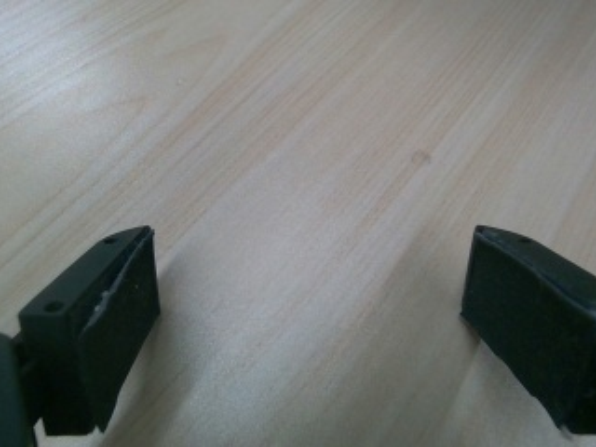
<question>How far from the camera would you say the spot at (183, 334) is, in m? Digits only.</question>
<answer>0.099</answer>
<question>What is the Euclidean distance between the spot at (440, 179) and the spot at (183, 334), in m? Digits only.</question>
<answer>0.088</answer>
<question>Could you check which is nearer to the camera, the spot at (6, 375) or the spot at (440, 179)?</question>
<answer>spot at (6, 375)</answer>
<question>camera to the spot at (382, 252) distance pls
(Unit: m) Digits only.</question>
<answer>0.114</answer>
<question>Which lies at a shorter distance from the camera: the spot at (356, 356) or the spot at (133, 328)?</question>
<answer>spot at (133, 328)</answer>
<question>The spot at (187, 345) from the spot at (382, 252), distance, in m? Digits only.</question>
<answer>0.058</answer>
<question>So how far away from us is the spot at (187, 345) in this picture, in m? Digits only.</question>
<answer>0.098</answer>
<question>For the log: distance between the spot at (133, 328) and the spot at (356, 356), in m? Digits only.</question>
<answer>0.054</answer>
